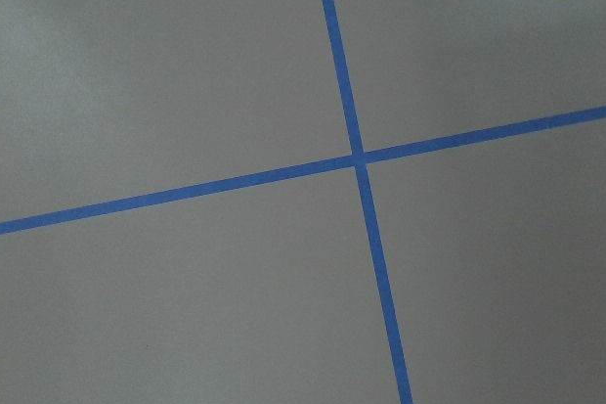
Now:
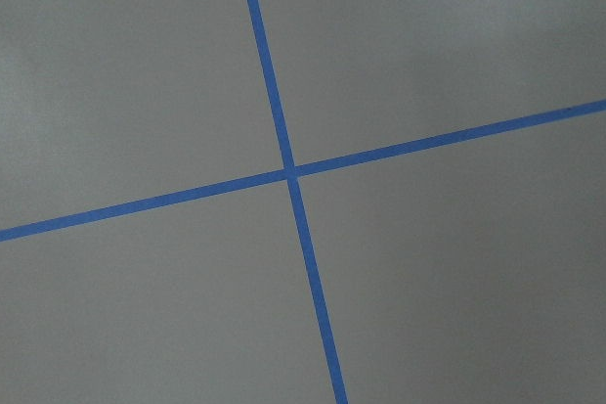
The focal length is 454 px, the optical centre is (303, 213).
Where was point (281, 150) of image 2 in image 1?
[349, 134]
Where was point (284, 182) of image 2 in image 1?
[352, 169]
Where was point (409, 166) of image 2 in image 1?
[488, 155]
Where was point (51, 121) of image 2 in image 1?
[107, 99]
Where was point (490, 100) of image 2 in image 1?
[581, 84]
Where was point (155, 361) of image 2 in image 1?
[213, 353]
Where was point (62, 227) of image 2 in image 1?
[118, 210]
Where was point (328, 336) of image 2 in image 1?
[395, 335]
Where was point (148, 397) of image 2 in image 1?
[204, 390]
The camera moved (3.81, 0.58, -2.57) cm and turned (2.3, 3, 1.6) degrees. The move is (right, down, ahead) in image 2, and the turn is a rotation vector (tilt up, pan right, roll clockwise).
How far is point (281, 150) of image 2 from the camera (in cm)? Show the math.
Match in image 1: (349, 134)
Lens distortion: small
Corrected for the turn = (349, 134) rotated by (-2.3, -3, -1.6) degrees = (323, 152)
Shift in x = 323 - 281 = 42 px
Pixels from centre = 323 - 303 = 20 px
Depth = (focal length · move right - pixels from centre · move ahead) / shift = (454 · 3.81 - 20 · (-2.57)) / 42 = (1729.74 - (-51.4)) / 42 = 1781.14 / 42 = 42.4 cm
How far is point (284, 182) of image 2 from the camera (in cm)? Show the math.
Match in image 1: (352, 169)
Lens distortion: small
Corrected for the turn = (352, 169) rotated by (-2.3, -3, -1.6) degrees = (327, 186)
Shift in x = 327 - 284 = 43 px
Pixels from centre = 327 - 303 = 24 px
Depth = (focal length · move right - pixels from centre · move ahead) / shift = (454 · 3.81 - 24 · (-2.57)) / 43 = (1729.74 - (-61.68)) / 43 = 1791.42 / 43 = 41.7 cm
